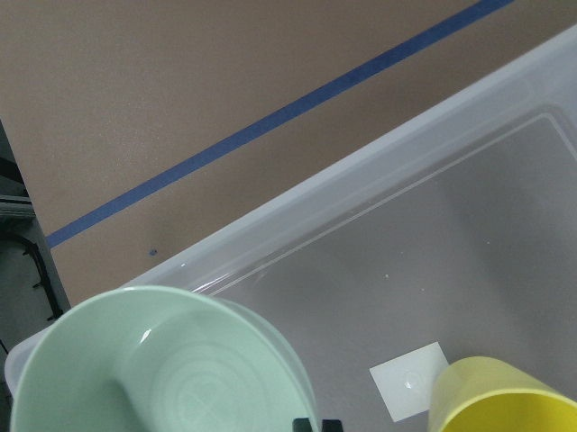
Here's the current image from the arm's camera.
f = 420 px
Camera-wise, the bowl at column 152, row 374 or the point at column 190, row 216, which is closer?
The bowl at column 152, row 374 is closer.

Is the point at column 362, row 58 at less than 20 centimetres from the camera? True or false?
False

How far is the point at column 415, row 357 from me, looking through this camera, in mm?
About 257 millimetres.

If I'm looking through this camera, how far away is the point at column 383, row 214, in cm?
It's roughly 26.4 centimetres from the lens.

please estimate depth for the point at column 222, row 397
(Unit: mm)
Its depth is about 203 millimetres.

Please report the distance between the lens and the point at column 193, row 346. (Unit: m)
I'd estimate 0.204 metres.

